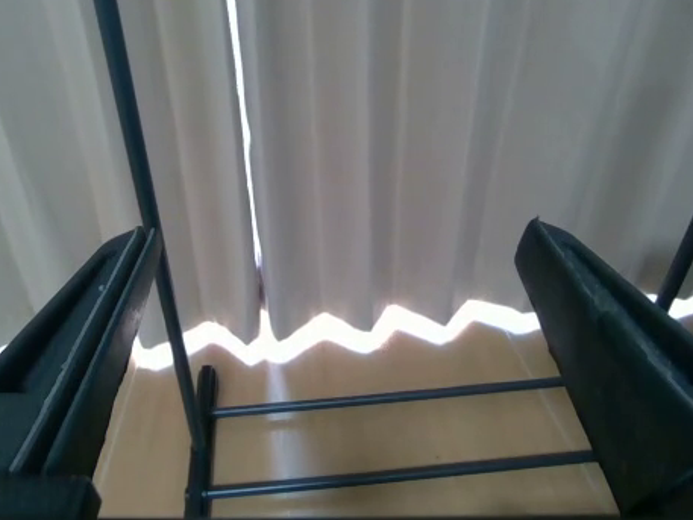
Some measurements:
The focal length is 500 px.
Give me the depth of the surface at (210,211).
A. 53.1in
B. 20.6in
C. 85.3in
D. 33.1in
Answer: D. 33.1in
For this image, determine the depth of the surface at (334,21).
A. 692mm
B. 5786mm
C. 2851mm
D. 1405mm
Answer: A. 692mm
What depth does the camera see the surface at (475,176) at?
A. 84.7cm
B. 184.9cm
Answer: A. 84.7cm
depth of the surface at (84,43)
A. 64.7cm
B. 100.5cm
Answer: A. 64.7cm
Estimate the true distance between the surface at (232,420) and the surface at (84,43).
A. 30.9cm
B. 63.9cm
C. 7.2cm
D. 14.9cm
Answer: B. 63.9cm
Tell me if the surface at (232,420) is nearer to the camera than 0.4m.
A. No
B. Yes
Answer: A. No
